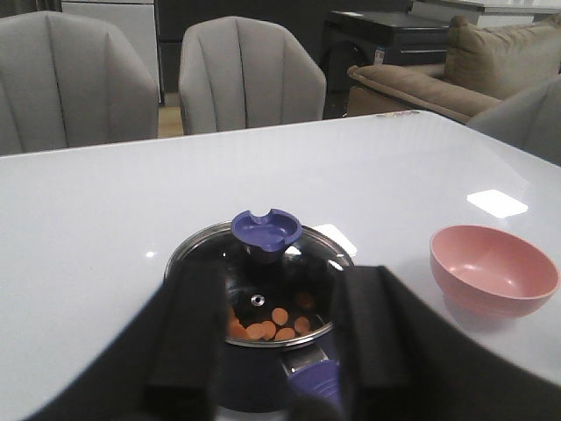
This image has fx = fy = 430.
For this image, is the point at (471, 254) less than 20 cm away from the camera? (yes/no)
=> no
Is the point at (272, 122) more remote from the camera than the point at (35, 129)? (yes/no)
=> yes
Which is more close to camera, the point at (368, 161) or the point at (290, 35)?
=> the point at (368, 161)
